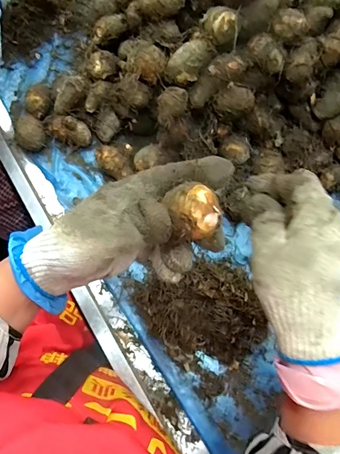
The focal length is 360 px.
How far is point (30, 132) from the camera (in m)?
0.540
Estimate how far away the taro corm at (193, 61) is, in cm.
46.0
